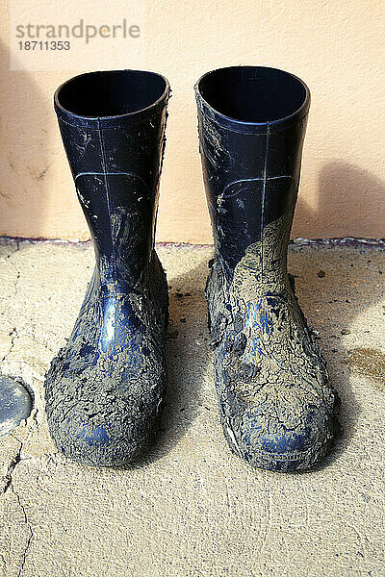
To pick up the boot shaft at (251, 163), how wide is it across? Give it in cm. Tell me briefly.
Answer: Probably around 8.5 cm.
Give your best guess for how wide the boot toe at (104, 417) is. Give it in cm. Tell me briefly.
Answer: 9.5 cm wide.
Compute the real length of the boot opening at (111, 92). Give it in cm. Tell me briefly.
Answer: About 10.3 cm.
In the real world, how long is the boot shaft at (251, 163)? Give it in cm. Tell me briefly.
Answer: Estimated 17.8 cm.
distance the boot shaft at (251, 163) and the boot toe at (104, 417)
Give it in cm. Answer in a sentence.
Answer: They're about 25.0 cm apart.
